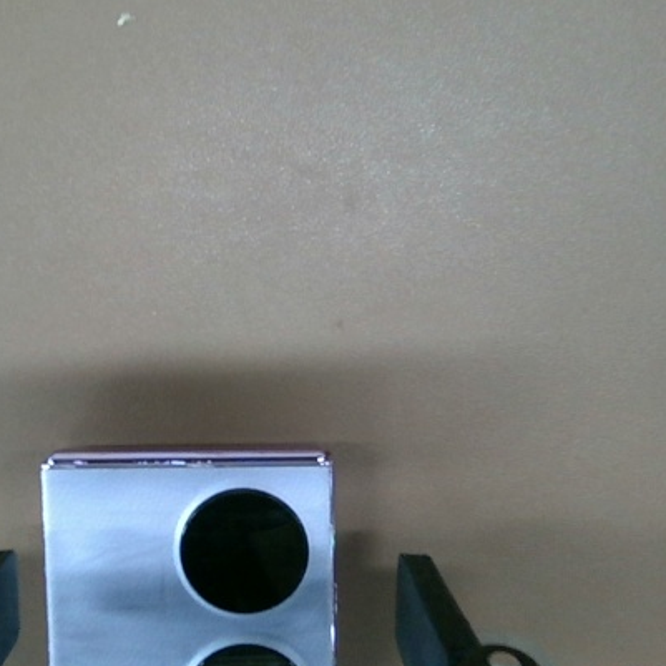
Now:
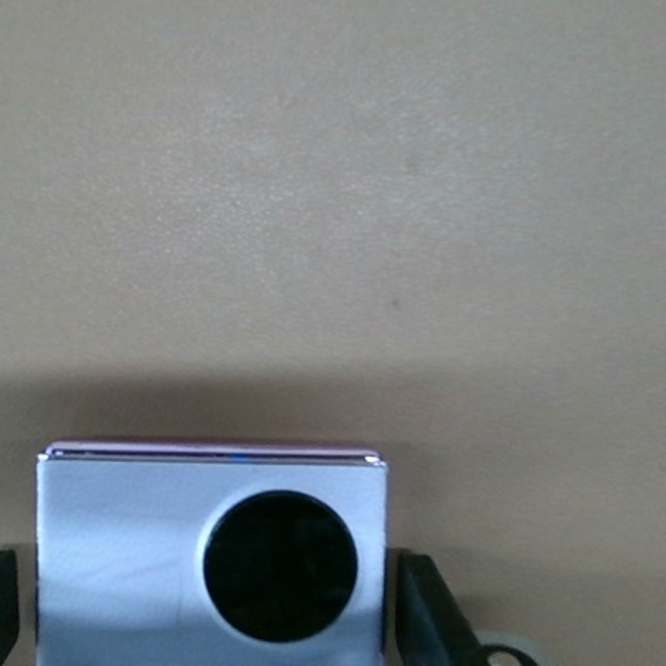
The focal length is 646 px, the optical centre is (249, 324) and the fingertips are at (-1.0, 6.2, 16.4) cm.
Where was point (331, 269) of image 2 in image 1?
[283, 297]
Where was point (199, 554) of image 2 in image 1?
[177, 542]
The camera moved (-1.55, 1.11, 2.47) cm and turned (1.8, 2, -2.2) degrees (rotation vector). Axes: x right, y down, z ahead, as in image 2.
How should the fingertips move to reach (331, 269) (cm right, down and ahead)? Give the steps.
Same point in image 1: (283, 297)
Lens distortion: small
Corrected for the turn = (283, 297) rotated by (-1.8, -2, 2.2) degrees = (261, 318)
Disparity in x = 261 - 331 = -70 px
Pixels from centre = 261 - 249 = 12 px
Depth = (focal length * move right - pixels from centre * move ahead) / disparity = (646 * (-1.55) - 12 * 2.47) / (-70) = (-1001.3 - 29.64) / (-70) = -1030.94 / (-70) = 14.7 cm
Right of the camera = (x - centre x) * depth / focal length = (331 - 249) * 14.7 / 646 = 1.9 cm
Down from the camera = (y - centre y) * depth / focal length = (269 - 324) * 14.7 / 646 = -1.3 cm
Offset = (right, down, depth) - fingertips = (1.9, -1.3, 14.7) - (-1.0, 6.2, 16.4) = (2.9, -7.5, -1.7) cm
Is that point where the fingertips would close? no
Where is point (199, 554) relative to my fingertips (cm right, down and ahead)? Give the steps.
Same point in image 1: (177, 542)
Lens distortion: small
Corrected for the turn = (177, 542) rotated by (-1.8, -2, 2.2) degrees = (144, 563)
Disparity in x = 144 - 199 = -55 px
Pixels from centre = 144 - 249 = -105 px
Depth = (focal length * move right - pixels from centre * move ahead) / disparity = (646 * (-1.55) - (-105) * 2.47) / (-55) = (-1001.3 - (-259.35)) / (-55) = -741.95 / (-55) = 13.5 cm
Right of the camera = (x - centre x) * depth / focal length = (199 - 249) * 13.5 / 646 = -1.0 cm
Down from the camera = (y - centre y) * depth / focal length = (554 - 324) * 13.5 / 646 = 4.8 cm
Offset = (right, down, depth) - fingertips = (-1.0, 4.8, 13.5) - (-1.0, 6.2, 16.4) = (0.0, -1.4, -2.9) cm
Is that point where the fingertips would close? maybe
